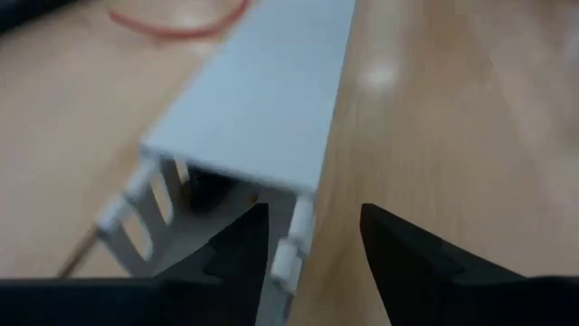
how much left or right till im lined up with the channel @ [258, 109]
Left 2 cm

